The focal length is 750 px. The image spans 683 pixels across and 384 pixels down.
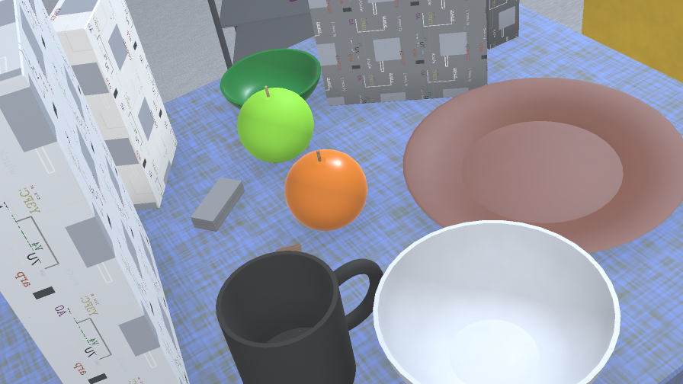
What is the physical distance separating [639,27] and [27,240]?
89.6cm

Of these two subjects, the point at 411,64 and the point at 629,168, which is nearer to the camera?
the point at 629,168

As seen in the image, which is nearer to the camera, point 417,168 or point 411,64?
point 417,168

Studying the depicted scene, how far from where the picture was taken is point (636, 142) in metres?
0.614

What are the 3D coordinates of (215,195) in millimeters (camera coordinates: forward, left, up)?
(639, 108, -3)

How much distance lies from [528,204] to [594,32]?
1.969 ft

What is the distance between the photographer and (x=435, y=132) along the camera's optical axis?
2.154 ft

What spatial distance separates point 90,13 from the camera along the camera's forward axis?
55.6cm

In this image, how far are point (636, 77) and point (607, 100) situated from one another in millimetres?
66

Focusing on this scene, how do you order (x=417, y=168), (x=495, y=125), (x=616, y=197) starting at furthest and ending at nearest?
(x=495, y=125), (x=417, y=168), (x=616, y=197)

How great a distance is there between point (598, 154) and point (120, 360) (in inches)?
16.19

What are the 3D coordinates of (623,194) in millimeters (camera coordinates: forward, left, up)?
(578, -218, -2)

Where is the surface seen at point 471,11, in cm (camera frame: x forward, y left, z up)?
(65.3, -11.3, 15.7)

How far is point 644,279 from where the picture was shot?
523 millimetres

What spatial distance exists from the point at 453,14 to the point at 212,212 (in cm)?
27.1

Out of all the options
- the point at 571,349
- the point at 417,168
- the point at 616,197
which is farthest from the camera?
the point at 417,168

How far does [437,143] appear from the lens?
0.647m

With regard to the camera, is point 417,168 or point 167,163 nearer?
point 417,168

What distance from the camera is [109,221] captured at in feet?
1.321

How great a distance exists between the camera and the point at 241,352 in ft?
1.444

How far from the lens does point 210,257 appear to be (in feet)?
1.973

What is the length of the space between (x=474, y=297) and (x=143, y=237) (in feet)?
0.843

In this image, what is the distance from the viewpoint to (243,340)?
1.417ft
